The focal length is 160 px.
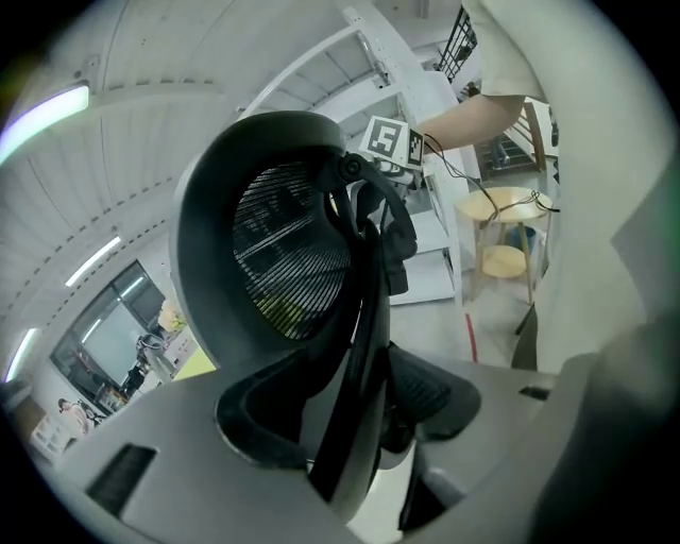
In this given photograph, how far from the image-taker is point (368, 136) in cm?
21.3

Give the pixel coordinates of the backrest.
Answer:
[286,255]

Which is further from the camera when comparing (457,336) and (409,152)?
(457,336)

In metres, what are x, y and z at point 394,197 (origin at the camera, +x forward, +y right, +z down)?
(0.253, 0.088, -0.127)

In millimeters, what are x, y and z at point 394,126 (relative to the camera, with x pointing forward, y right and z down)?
(180, 74, -209)

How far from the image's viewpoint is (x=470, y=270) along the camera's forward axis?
4.202 ft

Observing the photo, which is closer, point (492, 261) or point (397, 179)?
point (397, 179)

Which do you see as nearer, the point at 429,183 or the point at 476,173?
the point at 429,183

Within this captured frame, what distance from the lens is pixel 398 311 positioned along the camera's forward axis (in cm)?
135.7

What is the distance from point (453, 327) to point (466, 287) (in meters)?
0.42

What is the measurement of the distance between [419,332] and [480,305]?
1.746 ft

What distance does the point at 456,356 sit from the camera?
83.7 centimetres

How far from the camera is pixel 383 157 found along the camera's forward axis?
8.48 inches

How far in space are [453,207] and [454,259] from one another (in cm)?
33.0

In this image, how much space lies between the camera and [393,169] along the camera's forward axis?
0.23 m

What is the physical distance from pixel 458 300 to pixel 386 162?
3.971 ft

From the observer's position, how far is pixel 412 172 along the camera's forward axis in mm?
222

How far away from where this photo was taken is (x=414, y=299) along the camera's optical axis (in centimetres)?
117.8
